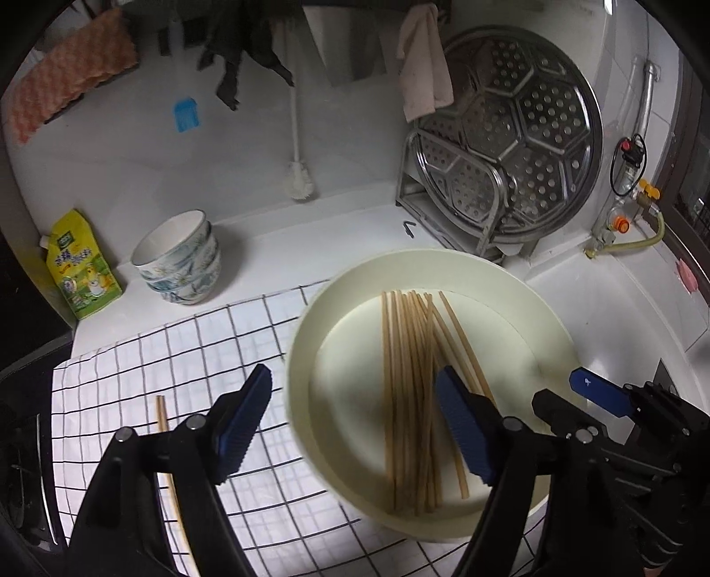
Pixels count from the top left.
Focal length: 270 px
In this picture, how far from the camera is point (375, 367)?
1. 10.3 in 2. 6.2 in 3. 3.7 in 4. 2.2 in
1
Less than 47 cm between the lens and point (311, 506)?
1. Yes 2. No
1
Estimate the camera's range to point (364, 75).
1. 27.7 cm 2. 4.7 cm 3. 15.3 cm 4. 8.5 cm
1
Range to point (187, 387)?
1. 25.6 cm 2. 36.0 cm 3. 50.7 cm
1
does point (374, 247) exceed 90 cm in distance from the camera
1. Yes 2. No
2
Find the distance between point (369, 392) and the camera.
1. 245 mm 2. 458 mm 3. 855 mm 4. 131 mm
1
